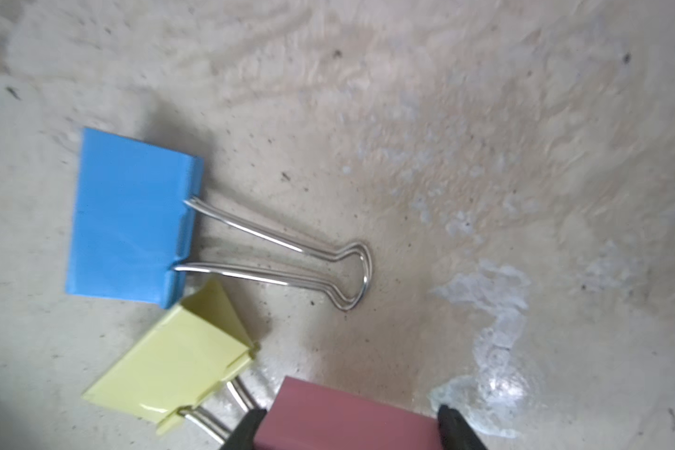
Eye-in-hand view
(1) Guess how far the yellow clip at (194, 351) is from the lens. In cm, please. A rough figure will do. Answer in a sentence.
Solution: The depth of the yellow clip at (194, 351) is 11cm.
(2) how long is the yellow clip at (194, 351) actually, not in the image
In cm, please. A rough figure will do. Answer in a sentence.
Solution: Measured along its longest side, the yellow clip at (194, 351) is about 5cm.
